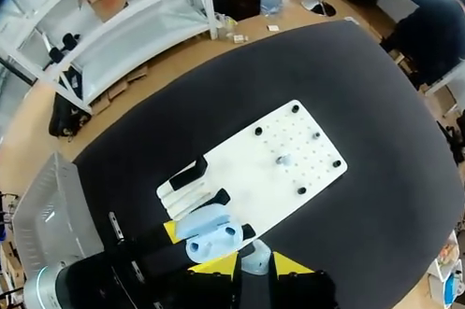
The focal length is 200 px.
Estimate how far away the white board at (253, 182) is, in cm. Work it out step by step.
Physical span ≈ 15.8 cm
Edges: (224, 141), (280, 221)
Apparent span = sqrt((280 - 224)^2 + (221 - 141)^2) = 98 px
Distance from the camera = focal length * physical span / apparent span = 200 * 15.8 / 98 = 32.2 cm
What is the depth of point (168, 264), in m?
0.289
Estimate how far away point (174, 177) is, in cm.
28.1
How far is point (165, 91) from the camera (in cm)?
32.9
